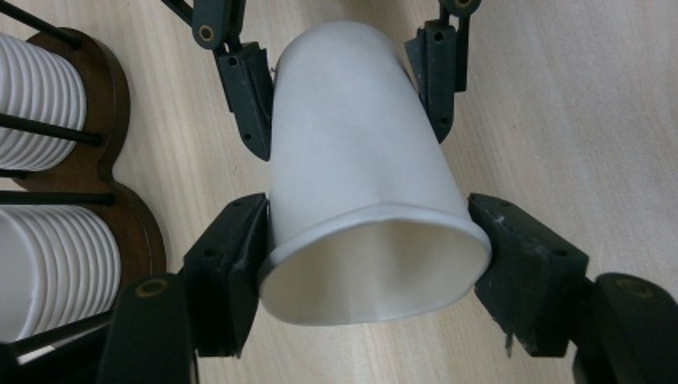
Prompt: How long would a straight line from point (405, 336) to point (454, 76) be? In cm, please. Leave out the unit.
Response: 12.0

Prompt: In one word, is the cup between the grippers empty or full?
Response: Empty

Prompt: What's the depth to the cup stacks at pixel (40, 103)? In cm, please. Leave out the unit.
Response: 18.4

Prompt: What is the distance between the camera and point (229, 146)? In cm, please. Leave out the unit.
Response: 19.5

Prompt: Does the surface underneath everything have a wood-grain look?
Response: Yes, the pale surface has a wood-grain look.

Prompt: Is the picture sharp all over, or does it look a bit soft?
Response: The picture looks a bit soft, with little fine detail.

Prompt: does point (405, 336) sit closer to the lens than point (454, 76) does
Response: No

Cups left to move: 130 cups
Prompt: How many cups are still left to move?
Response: There are 130 cups left to move.

